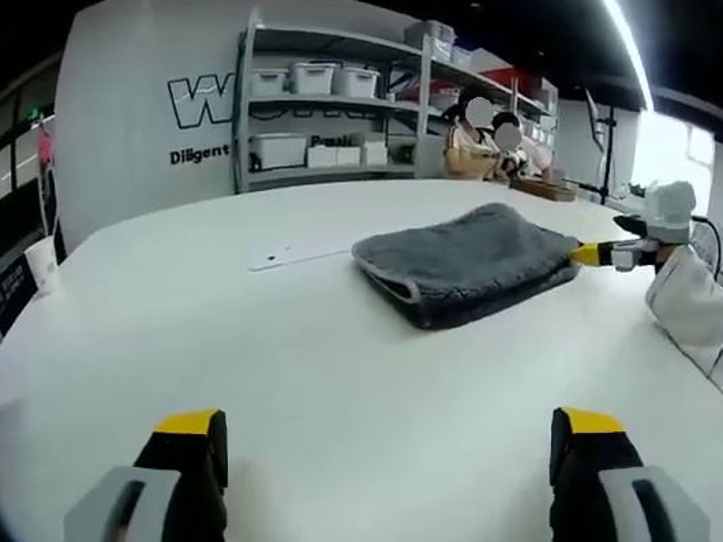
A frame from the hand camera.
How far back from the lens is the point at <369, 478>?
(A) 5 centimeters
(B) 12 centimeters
(B) 12 centimeters
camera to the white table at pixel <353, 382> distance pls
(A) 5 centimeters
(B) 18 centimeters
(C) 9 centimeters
(B) 18 centimeters
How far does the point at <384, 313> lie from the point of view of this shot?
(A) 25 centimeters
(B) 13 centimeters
(A) 25 centimeters
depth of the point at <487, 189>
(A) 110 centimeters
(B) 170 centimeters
(A) 110 centimeters
